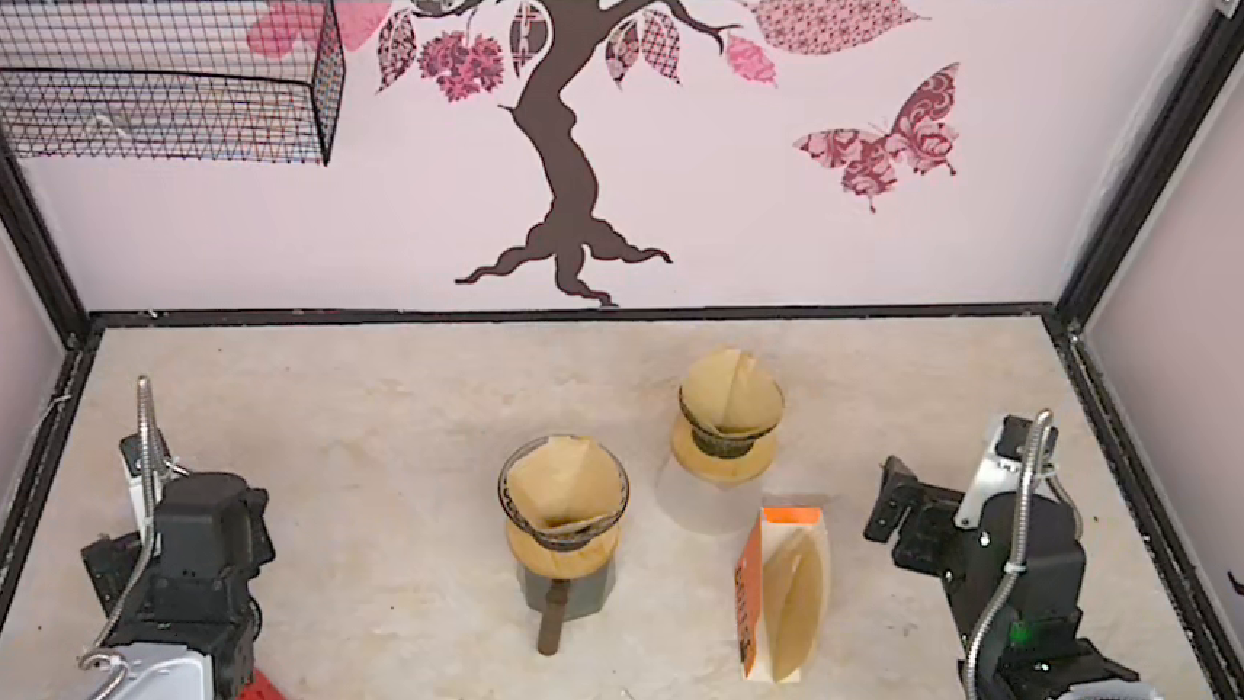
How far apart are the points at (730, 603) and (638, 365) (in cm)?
29.9
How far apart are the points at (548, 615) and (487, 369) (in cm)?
38.1
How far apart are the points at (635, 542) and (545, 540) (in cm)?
17.0
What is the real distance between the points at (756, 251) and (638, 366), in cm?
20.6
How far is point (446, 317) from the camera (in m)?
1.245
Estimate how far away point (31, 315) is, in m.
1.195
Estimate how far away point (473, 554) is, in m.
1.036
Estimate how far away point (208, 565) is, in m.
0.698
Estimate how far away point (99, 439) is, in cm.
111.7
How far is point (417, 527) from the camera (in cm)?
104.9
